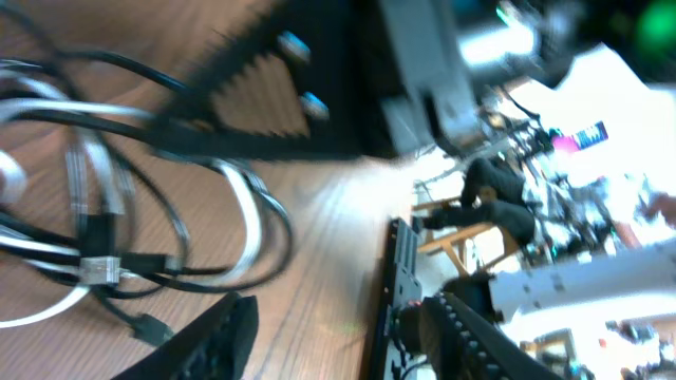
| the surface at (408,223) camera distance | 67.4 cm |
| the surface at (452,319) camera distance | 8.1 cm |
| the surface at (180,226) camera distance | 31.1 cm |
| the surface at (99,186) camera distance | 27.2 cm |
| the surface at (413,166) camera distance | 81.4 cm |
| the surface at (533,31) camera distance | 13.4 cm |
